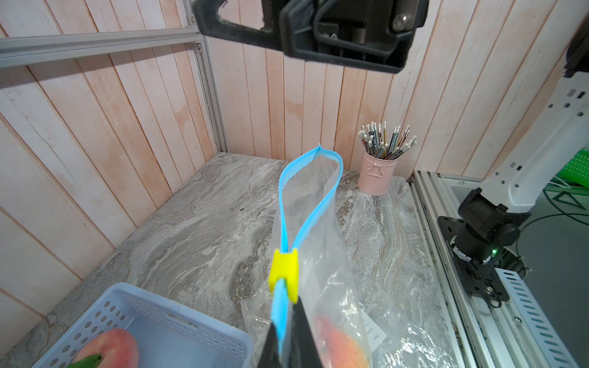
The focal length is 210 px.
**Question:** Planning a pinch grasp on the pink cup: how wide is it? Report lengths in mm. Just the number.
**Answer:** 86

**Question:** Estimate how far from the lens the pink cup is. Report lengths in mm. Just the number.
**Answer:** 567

